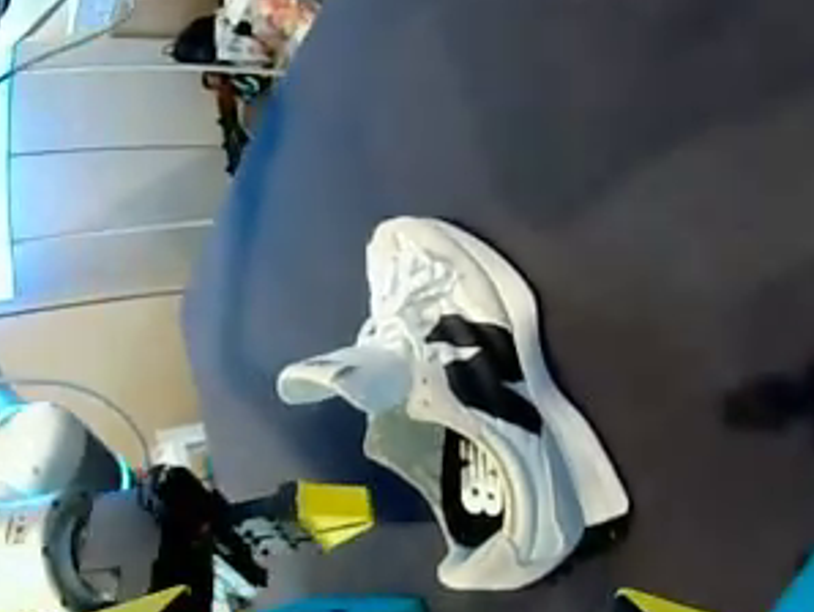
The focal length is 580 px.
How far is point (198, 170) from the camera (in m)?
2.60
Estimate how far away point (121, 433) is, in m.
2.13
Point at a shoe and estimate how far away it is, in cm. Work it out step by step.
Location: (449, 381)
Edges: (371, 302), (577, 539)
Size in the image = √((577 - 371)² + (539 - 302)²) = 314 px
Real size ≈ 20.2 cm
Distance = focal length × real size / size in the image = 580 × 20.2 / 314 = 37.3 cm
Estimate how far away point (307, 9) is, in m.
1.96
